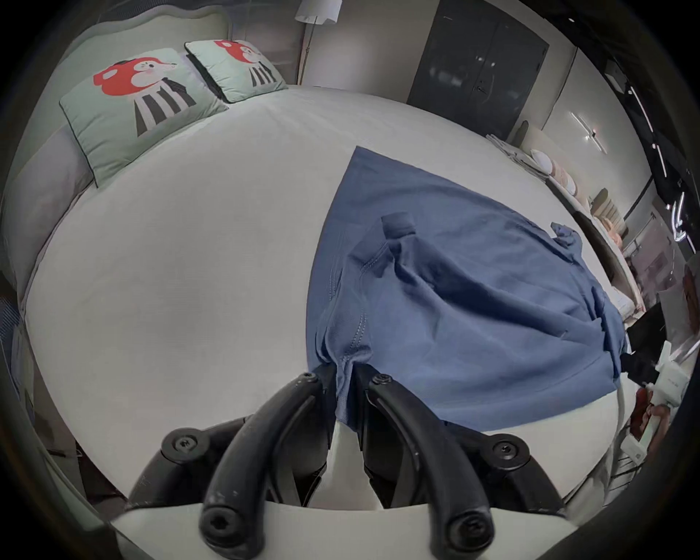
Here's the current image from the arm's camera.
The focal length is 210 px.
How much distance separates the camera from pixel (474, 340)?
roughly 5.8 in
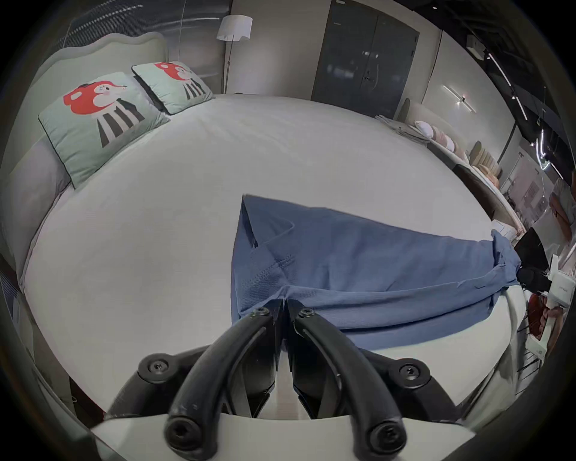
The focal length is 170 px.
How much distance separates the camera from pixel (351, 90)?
roughly 75.8 in
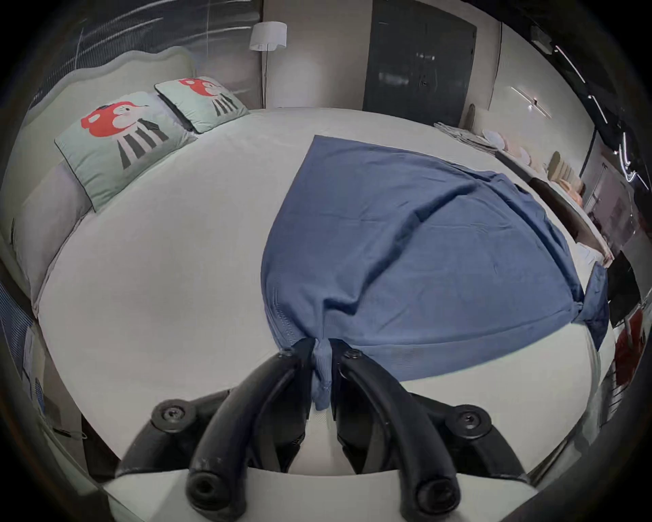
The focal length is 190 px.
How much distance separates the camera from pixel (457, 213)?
roughly 9.1 in
